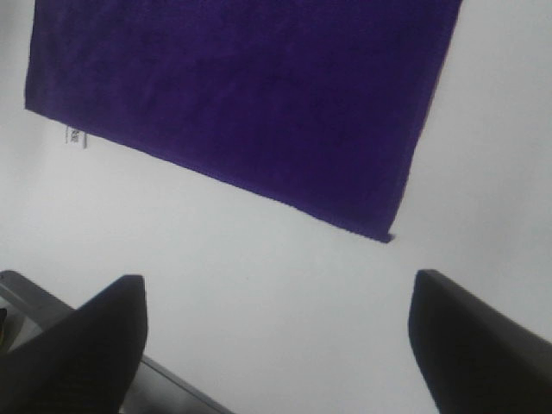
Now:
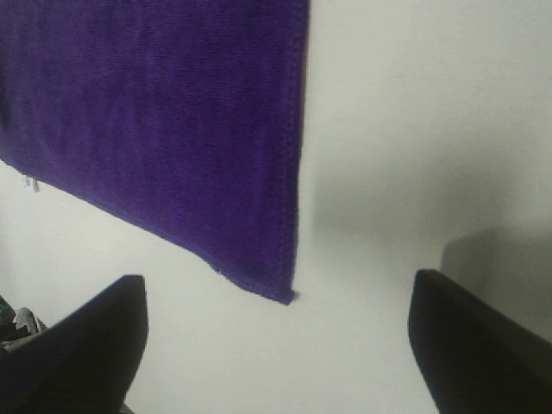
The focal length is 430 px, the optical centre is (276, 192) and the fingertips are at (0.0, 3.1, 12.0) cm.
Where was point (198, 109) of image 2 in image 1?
[331, 93]
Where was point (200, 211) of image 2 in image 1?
[310, 173]
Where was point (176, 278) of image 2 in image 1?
[264, 226]
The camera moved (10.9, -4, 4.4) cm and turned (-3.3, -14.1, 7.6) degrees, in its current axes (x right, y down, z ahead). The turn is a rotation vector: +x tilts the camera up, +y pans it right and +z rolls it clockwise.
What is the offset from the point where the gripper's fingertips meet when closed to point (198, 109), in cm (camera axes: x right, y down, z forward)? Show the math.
Same point in image 1: (331, 93)
Lens distortion: small
With the camera's turn undone = (331, 93) rotated by (3.3, 14.1, -7.6) degrees = (429, 45)
Parallax in x = 429 - 198 = 231 px
Pixels from centre = 429 - 276 = 153 px
Depth = (focal length * move right - pixels from centre * move ahead) / parallax = (430 * 10.9 - 153 * 4.4) / 231 = (4687 - 673.2) / 231 = 4013.8 / 231 = 17.4 cm
Right of the camera = (x - centre x) * depth / focal length = (198 - 276) * 17.4 / 430 = -3.2 cm
Down from the camera = (y - centre y) * depth / focal length = (109 - 192) * 17.4 / 430 = -3.4 cm
From the fingertips = (right, down, depth) - fingertips = (-3.2, -3.4, 17.4) - (0.0, 3.1, 12.0) = (-3.2, -6.5, 5.4) cm
Between the fingers? no
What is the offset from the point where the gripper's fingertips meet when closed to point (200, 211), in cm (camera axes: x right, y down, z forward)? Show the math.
Same point in image 1: (310, 173)
Lens distortion: small
With the camera's turn undone = (310, 173) rotated by (3.3, 14.1, -7.6) degrees = (416, 135)
Parallax in x = 416 - 200 = 216 px
Pixels from centre = 416 - 276 = 140 px
Depth = (focal length * move right - pixels from centre * move ahead) / parallax = (430 * 10.9 - 140 * 4.4) / 216 = (4687 - 616) / 216 = 4071 / 216 = 18.8 cm
Right of the camera = (x - centre x) * depth / focal length = (200 - 276) * 18.8 / 430 = -3.3 cm
Down from the camera = (y - centre y) * depth / focal length = (211 - 192) * 18.8 / 430 = 0.8 cm
From the fingertips = (right, down, depth) - fingertips = (-3.3, 0.8, 18.8) - (0.0, 3.1, 12.0) = (-3.3, -2.3, 6.8) cm
Between the fingers? no
